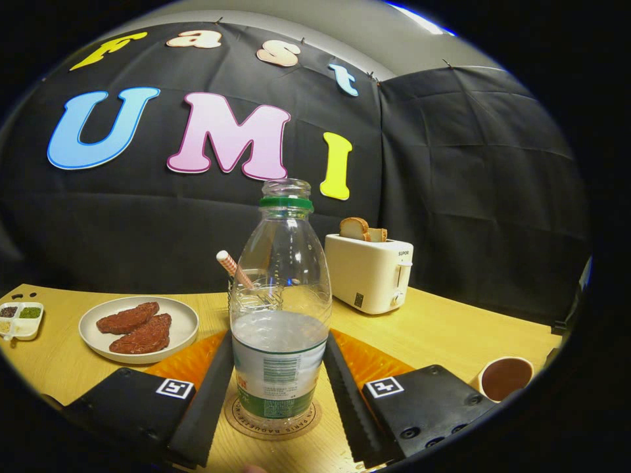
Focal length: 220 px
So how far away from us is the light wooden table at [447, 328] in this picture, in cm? Close to 36.0 centimeters.
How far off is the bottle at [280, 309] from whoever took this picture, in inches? The depth is 4.1 inches.
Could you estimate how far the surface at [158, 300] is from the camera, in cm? 31.1 centimeters from the camera.
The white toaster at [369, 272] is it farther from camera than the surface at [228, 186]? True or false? False.
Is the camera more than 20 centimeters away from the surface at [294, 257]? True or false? False.
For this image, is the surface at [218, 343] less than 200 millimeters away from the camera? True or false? True.
